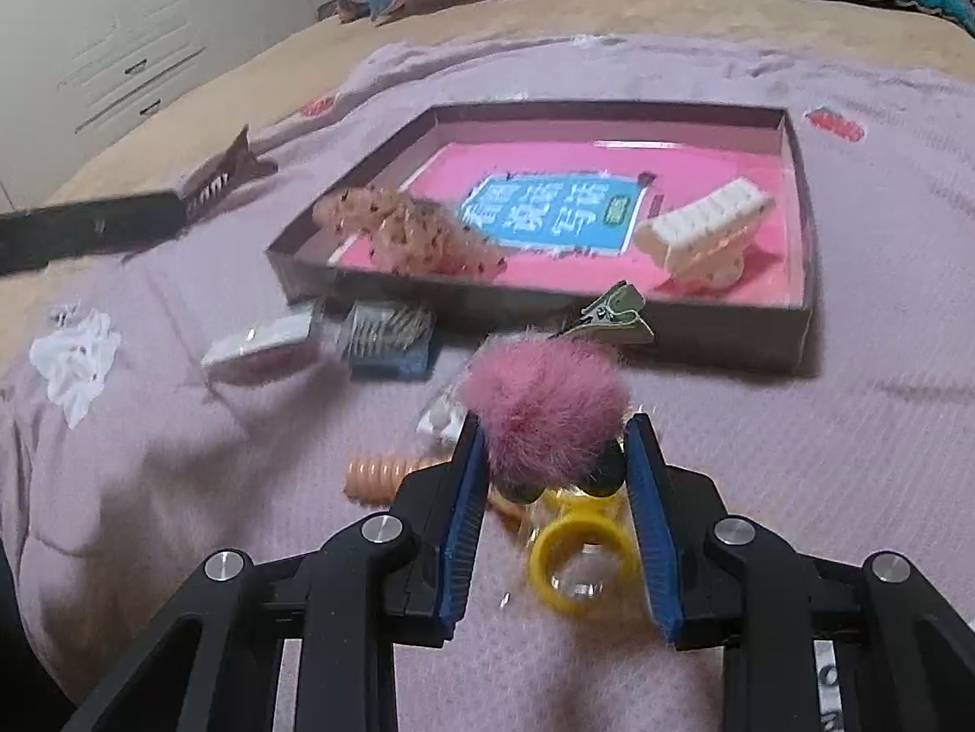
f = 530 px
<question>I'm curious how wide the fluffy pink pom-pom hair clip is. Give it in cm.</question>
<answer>~3.2 cm.</answer>
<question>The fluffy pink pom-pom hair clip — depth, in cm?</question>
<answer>~11.2 cm.</answer>
